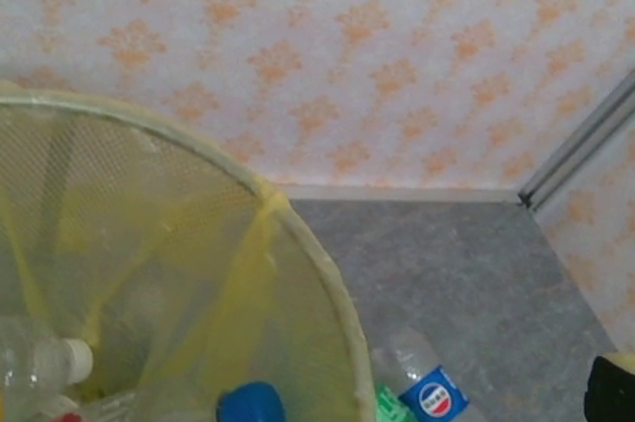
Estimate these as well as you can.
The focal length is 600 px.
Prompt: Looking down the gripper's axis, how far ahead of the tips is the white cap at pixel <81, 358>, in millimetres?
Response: The white cap at pixel <81, 358>: 238 mm.

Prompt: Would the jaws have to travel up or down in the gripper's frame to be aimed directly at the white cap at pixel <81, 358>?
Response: The gripper should go down.

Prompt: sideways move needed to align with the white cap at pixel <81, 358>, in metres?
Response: 0.140 m left or so.

